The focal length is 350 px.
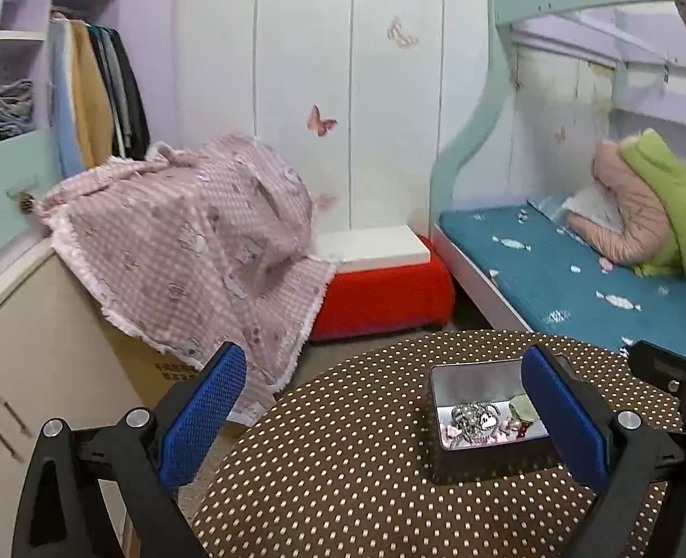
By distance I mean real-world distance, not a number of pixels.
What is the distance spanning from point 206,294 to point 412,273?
80.3cm

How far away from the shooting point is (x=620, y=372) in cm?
32.2

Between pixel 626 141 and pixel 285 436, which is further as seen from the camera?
pixel 626 141

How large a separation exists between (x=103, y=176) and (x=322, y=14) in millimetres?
1013

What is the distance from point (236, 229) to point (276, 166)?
0.401 metres

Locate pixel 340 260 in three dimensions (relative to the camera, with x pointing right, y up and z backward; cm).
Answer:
(-0.9, 7.1, -131.8)

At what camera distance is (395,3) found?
108.3 centimetres

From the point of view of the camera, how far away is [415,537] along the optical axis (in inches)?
8.61

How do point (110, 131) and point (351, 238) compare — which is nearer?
point (110, 131)

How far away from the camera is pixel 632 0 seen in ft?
1.383

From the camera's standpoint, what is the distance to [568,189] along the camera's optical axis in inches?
62.15

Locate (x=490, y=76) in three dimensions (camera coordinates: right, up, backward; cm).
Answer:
(64.4, 89.9, -125.1)

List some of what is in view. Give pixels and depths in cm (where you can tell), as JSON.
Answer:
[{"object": "round brown polka-dot table", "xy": [339, 478], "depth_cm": 27.8}, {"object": "grey metal tin", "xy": [471, 375], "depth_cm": 30.6}, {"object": "pale jade pendant", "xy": [522, 407]}, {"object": "silver chain necklace", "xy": [475, 416]}]

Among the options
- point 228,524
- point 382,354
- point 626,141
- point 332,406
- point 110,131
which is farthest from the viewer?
point 626,141

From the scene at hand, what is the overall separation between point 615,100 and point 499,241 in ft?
4.016

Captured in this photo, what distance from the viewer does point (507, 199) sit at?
5.184 ft

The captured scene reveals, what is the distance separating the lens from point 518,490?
237mm

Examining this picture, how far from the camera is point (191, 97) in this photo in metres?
1.182
